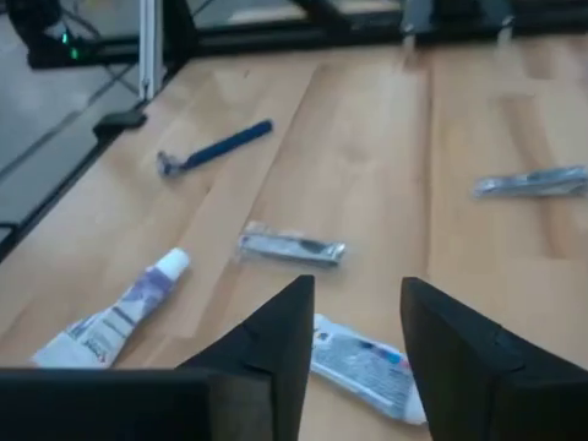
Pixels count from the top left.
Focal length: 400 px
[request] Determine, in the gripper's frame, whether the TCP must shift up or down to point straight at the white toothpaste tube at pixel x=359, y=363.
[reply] down
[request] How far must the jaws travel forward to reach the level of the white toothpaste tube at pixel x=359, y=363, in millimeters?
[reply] 66
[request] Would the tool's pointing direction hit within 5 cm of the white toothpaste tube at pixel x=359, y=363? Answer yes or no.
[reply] No.
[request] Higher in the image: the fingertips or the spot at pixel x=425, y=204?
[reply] The spot at pixel x=425, y=204.
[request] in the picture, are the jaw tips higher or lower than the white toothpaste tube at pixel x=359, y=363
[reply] Higher.
